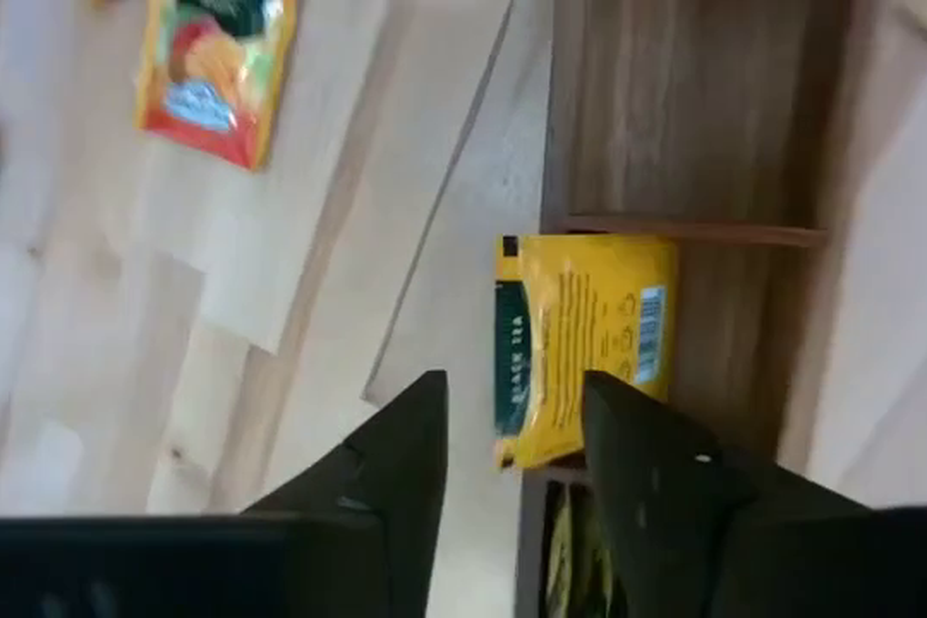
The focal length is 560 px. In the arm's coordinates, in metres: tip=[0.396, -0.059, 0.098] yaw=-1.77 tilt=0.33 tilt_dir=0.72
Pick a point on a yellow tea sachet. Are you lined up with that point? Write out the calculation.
Yellow tea sachet: at (587, 344)
Going straight down, the gripper lands at: (555, 351)
Offset right in the image ~ 0.007 m
Offset up in the image ~ -0.001 m
Image right, in the arm's axes = (cos(yaw), sin(yaw)) = (cos(-1.77), sin(-1.77)) = (-0.198, -0.980)
Image up, in the arm's axes = (-sin(yaw), cos(yaw)) = (0.980, -0.198)
Move = offset right * image right + offset up * image up = 0.007 * (-0.198, -0.980) + (-0.001) * (0.980, -0.198) = (-0.002, -0.007) m
Goal = tip + move = (0.396, -0.059) + (-0.002, -0.007) = (0.394, -0.066) m
Length of the move = sqrt((-0.002)**2 + (-0.007)**2) = 0.007 m
Lined up (within 0.02 m)? 0.007 < 0.02, so yes
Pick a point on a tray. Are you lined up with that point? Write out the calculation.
Tray: at (701, 119)
Going straight down, the gripper lands at: (555, 351)
Offset right in the image ~ 0.038 m
Offset up in the image ~ 0.068 m
Image right, in the arm's axes = (cos(yaw), sin(yaw)) = (cos(-1.77), sin(-1.77)) = (-0.198, -0.980)
Image up, in the arm's axes = (-sin(yaw), cos(yaw)) = (0.980, -0.198)
Move = offset right * image right + offset up * image up = 0.038 * (-0.198, -0.980) + 0.068 * (0.980, -0.198) = (0.059, -0.051) m
Goal = tip + move = (0.396, -0.059) + (0.059, -0.051) = (0.455, -0.110) m
Length of the move = sqrt(0.059**2 + (-0.051)**2) = 0.078 m
Lined up (within 0.02 m)? 0.078 >= 0.02, so no
